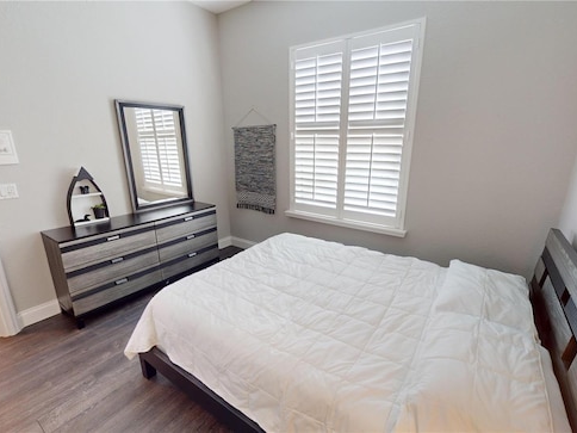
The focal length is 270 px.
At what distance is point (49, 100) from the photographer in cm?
233

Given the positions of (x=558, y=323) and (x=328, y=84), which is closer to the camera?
(x=558, y=323)

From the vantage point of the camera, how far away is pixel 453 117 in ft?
7.14

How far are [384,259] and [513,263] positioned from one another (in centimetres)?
109

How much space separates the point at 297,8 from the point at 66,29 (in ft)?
6.71

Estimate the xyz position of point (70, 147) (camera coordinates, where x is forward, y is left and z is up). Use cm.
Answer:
(250, 192, 61)

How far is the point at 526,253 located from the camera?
2120 mm

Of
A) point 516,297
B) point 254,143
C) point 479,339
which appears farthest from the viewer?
point 254,143

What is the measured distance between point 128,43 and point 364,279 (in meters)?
3.08

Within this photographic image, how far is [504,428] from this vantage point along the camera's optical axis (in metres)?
0.82

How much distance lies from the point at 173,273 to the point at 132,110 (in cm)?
173

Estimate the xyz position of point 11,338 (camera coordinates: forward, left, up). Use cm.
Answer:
(227, 220, -97)

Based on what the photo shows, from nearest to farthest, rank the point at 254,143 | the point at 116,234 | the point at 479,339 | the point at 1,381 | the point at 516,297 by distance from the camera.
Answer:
1. the point at 479,339
2. the point at 516,297
3. the point at 1,381
4. the point at 116,234
5. the point at 254,143

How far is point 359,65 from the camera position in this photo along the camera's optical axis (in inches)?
98.2

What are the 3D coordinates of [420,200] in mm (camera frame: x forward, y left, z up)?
(2463, -1206, 143)

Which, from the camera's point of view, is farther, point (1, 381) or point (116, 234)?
point (116, 234)

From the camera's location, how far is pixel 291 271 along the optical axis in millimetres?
1986

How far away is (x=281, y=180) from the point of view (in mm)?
3318

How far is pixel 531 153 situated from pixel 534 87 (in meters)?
0.45

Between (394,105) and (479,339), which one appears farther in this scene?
(394,105)

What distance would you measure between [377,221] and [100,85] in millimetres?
2912

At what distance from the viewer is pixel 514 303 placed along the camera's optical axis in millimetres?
1380

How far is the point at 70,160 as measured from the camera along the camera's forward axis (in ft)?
8.28
